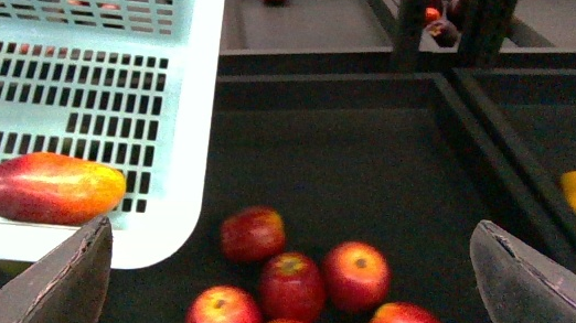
tool tip to the oblong red mango blushing orange-yellow @ (x=51, y=186), distance please
[cm] No need to be exact. Don't use digits.
Thirty-two centimetres.
